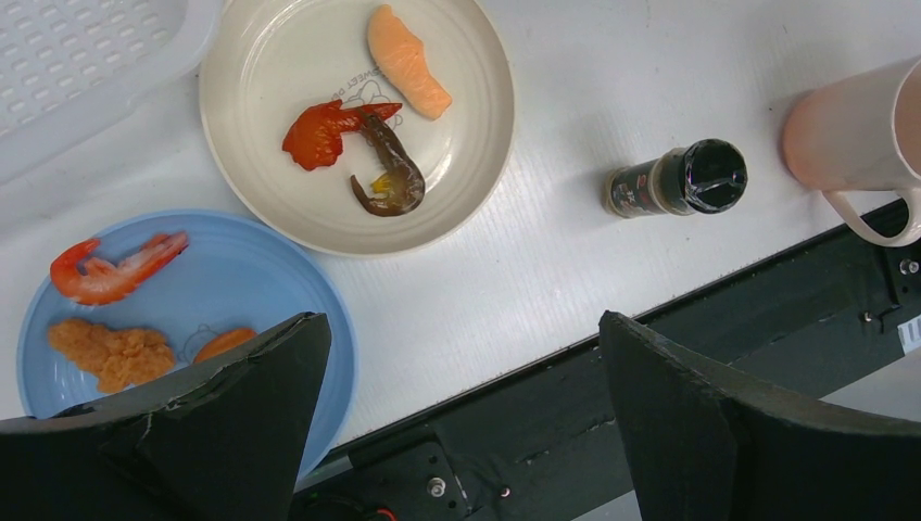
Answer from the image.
### Is the tool tip left of the cream plate seen at column 289, row 62? Return JSON.
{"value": false}

### How far forward, along the gripper's axis, is the blue plate seen at column 244, row 279 from the tips of the jaws in cm? Round it. Return JSON.
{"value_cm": 11}

### Give the straight-line distance between the black-lidded jar and the tool tip. I need it in cm. Round it. Return JSON.
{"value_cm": 17}

### How far must you still advance to be level with the cream plate seen at column 289, row 62 in cm? Round it. Return JSON.
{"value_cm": 22}

### Which direction and how far sideways to align the fingertips with the blue plate seen at column 244, row 279 in cm? Round it. Return JSON. Count right as positive.
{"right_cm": -15}

